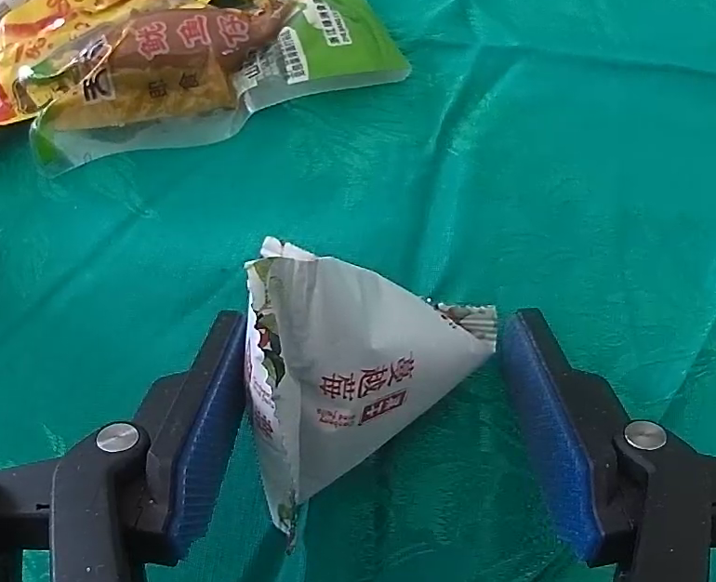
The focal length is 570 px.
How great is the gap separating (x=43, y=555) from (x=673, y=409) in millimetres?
144

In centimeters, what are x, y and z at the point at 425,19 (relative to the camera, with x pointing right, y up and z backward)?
(2.3, 9.4, -18.2)

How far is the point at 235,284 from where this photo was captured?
0.450 feet

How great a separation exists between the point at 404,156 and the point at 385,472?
8.4 cm

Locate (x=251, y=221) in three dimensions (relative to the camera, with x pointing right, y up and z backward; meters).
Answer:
(-0.027, 0.017, -0.146)

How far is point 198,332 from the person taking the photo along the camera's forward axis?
0.432 feet

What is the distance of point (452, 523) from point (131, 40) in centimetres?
15.1

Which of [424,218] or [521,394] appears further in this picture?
[424,218]

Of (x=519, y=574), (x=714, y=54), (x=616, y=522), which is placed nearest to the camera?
(x=616, y=522)

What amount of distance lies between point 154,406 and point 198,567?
43 mm

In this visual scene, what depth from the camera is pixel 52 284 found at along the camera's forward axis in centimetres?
13.9

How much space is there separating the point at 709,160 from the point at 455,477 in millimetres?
119

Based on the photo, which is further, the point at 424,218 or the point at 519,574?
the point at 424,218

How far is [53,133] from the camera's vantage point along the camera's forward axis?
151 mm

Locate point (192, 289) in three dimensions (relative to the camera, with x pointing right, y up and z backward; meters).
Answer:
(-0.040, -0.001, -0.137)

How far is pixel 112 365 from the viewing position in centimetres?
12.8

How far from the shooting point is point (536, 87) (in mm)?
163

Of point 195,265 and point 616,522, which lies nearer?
point 616,522

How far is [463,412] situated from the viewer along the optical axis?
0.120 metres

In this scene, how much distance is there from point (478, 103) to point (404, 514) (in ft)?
0.381

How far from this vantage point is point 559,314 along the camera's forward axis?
0.423 feet

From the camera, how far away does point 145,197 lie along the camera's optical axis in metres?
0.151

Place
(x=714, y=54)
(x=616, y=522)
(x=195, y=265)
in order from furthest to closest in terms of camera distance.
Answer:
(x=714, y=54), (x=195, y=265), (x=616, y=522)
